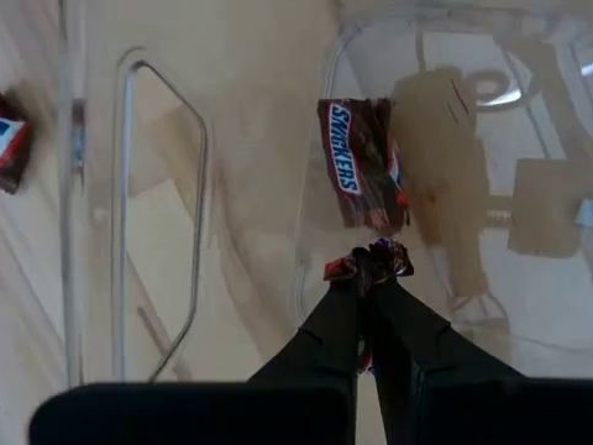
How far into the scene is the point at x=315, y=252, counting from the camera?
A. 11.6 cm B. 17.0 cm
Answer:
B
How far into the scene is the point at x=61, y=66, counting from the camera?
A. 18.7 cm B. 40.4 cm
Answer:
A
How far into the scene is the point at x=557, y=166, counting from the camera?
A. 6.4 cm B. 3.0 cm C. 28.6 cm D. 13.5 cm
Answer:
D
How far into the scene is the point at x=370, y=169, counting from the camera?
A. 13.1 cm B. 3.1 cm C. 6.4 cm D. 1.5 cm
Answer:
A
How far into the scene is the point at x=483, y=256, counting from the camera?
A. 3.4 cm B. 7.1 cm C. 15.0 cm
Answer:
C
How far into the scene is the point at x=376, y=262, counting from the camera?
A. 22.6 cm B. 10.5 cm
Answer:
B
